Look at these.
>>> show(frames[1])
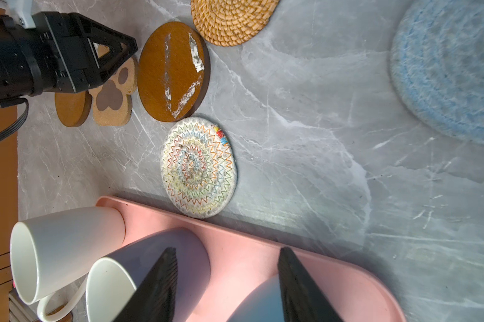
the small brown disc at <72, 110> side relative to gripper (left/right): left
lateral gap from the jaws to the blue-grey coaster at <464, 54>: 14.6 centimetres right
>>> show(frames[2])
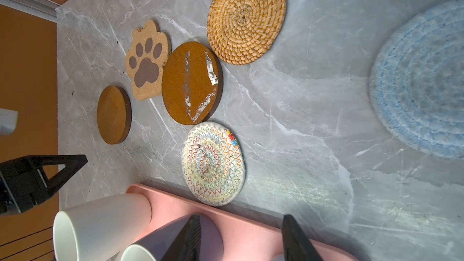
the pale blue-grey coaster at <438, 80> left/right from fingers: 15.1 centimetres right
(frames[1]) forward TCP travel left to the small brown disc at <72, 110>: 28.6 centimetres
